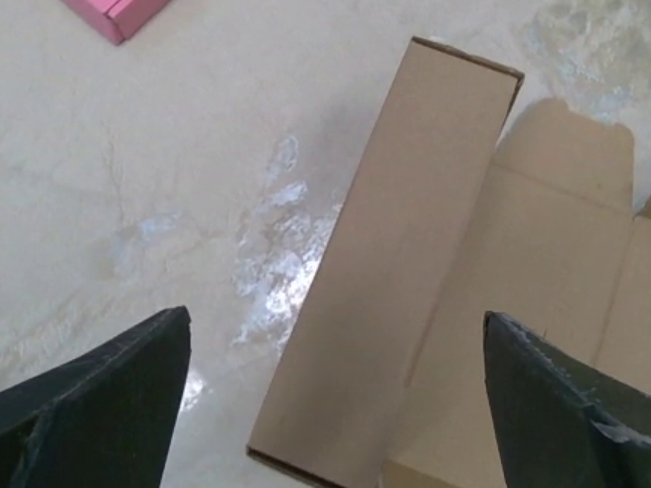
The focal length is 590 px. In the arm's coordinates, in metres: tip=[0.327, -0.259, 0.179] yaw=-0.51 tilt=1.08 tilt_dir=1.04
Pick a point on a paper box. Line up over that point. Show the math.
Paper box: pixel (329, 416)
Spot straight below the gripper: (336, 337)
Error right in the picture ≈ -0.002 m
Error up in the picture ≈ -0.029 m
Picture right, in the arm's axes = (cos(yaw), sin(yaw)) = (cos(-0.51), sin(-0.51)) = (0.873, -0.488)
Picture up, in the arm's axes = (-sin(yaw), cos(yaw)) = (0.488, 0.873)
Move = error right × picture right + error up × picture up = -0.002 × (0.873, -0.488) + (-0.029) × (0.488, 0.873) = (-0.016, -0.024) m
Goal = tip + move = (0.327, -0.259) + (-0.016, -0.024) = (0.311, -0.283) m
Length of the move = √((-0.016)² + (-0.024)²) = 0.029 m
Lined up before the move (within 0.02 m)? 0.029 ≥ 0.02, so no
